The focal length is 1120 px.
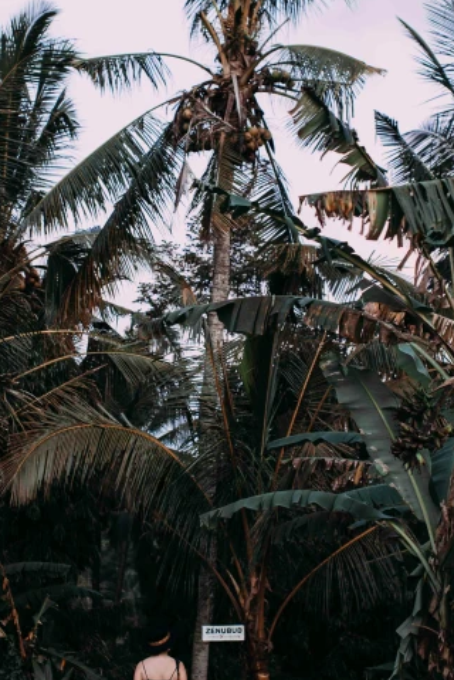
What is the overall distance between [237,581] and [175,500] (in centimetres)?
135

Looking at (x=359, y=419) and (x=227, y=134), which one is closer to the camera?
(x=359, y=419)

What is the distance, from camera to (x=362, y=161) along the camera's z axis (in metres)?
8.13

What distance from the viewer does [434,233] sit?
7.29 metres

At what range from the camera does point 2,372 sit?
12559 millimetres

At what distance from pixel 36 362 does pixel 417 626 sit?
7.55 m

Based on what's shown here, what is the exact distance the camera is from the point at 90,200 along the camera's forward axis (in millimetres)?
12996

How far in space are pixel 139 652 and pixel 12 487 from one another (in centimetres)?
764

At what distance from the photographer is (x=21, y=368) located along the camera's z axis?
42.0ft

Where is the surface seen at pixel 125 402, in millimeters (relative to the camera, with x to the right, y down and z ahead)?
(-1616, 992, 17822)

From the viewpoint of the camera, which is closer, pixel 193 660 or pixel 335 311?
pixel 335 311

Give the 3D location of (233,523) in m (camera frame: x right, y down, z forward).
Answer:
(0.07, 2.04, 12.56)

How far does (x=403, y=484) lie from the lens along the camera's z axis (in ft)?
27.5

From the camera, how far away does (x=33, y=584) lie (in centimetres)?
1632

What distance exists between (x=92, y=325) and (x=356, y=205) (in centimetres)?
907

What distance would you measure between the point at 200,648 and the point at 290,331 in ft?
13.5

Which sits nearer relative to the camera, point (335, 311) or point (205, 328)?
point (335, 311)

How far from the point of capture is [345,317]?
784 cm

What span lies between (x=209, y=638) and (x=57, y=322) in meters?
4.59

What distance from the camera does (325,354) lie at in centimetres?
1222

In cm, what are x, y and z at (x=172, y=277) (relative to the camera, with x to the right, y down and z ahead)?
(-87, -99, 1772)
